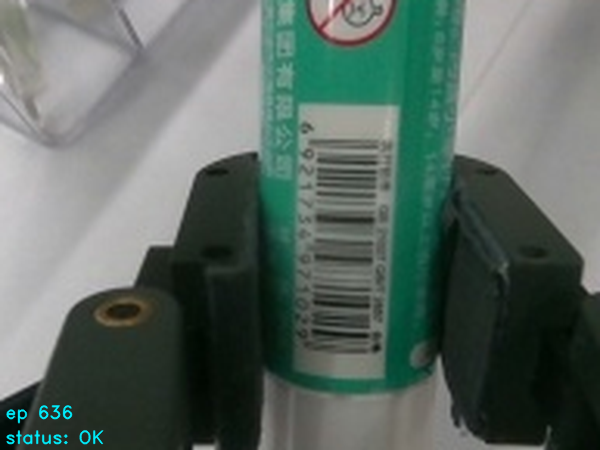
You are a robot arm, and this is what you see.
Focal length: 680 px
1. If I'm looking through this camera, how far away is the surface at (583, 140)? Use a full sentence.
From the lens, the surface at (583, 140) is about 18.1 centimetres away.
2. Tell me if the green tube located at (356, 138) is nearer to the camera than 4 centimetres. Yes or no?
no
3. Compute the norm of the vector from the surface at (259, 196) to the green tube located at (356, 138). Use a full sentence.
The green tube located at (356, 138) lies at a distance from the surface at (259, 196) of about 1.9 centimetres.
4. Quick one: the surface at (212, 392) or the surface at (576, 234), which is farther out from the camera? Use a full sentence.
Of the surface at (576, 234) and the surface at (212, 392), the more distant from the viewpoint is the surface at (576, 234).
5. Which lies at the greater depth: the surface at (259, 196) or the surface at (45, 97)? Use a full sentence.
Comparing how far the surface at (259, 196) and the surface at (45, 97) are from the camera, the farther is the surface at (45, 97).
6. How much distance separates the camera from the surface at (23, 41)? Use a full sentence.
From the lens, the surface at (23, 41) is about 18.4 centimetres away.
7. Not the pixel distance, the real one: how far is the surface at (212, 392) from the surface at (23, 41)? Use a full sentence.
Taking depth into account, the surface at (212, 392) and the surface at (23, 41) are 13.6 centimetres apart.
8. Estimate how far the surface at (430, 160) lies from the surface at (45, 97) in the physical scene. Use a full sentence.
The surface at (45, 97) and the surface at (430, 160) are 14.2 centimetres apart.
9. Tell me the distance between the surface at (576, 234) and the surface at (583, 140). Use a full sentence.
Measured in 3D, the distance from the surface at (576, 234) to the surface at (583, 140) is 2.8 centimetres.
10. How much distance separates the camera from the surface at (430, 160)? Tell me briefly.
The surface at (430, 160) is at a depth of 9.4 centimetres.
